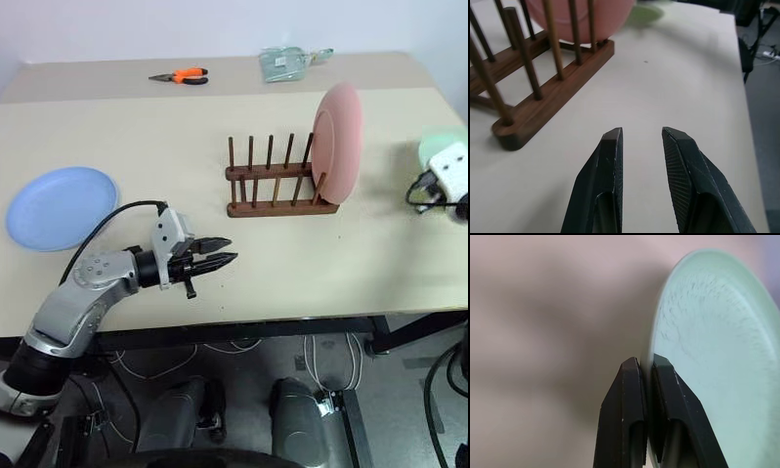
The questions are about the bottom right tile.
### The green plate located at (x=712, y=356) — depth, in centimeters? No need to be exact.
14 cm

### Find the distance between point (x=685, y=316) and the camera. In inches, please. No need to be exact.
5 in

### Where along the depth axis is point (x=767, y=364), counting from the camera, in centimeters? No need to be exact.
19 cm

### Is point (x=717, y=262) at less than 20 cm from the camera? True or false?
true

